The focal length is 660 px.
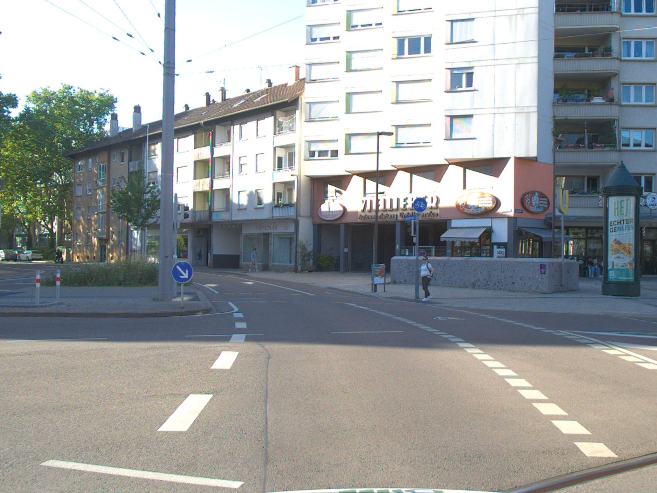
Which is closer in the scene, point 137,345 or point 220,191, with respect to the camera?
point 137,345

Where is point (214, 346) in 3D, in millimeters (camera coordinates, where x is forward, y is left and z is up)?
(11842, 2008, -1680)

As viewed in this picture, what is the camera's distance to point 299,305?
80.4ft

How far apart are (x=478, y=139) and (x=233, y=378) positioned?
3315 cm

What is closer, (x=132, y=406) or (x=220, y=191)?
(x=132, y=406)

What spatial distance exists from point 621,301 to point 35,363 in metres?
23.9

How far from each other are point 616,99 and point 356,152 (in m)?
17.4

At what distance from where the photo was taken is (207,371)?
9.00 meters

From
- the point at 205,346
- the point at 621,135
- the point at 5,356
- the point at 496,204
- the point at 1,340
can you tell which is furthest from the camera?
the point at 621,135

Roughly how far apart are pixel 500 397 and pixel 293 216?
44684mm

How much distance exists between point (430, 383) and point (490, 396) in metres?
1.03

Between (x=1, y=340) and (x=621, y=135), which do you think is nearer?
(x=1, y=340)

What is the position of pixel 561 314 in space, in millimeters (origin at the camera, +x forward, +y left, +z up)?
(21881, -7807, -2182)

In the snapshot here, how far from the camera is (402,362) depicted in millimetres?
9962

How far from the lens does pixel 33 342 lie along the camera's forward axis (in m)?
12.3

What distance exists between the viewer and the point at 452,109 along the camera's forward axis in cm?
3969

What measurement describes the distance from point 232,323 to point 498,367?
29.9 ft

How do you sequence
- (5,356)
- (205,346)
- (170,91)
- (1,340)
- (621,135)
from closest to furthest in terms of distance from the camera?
(5,356), (205,346), (1,340), (170,91), (621,135)

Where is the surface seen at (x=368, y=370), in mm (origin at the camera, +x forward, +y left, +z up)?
(9256, -556, -1645)

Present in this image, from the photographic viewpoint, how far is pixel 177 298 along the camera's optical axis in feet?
82.6

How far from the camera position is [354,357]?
1039 centimetres

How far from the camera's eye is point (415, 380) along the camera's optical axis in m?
8.52

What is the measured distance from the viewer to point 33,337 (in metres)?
13.4
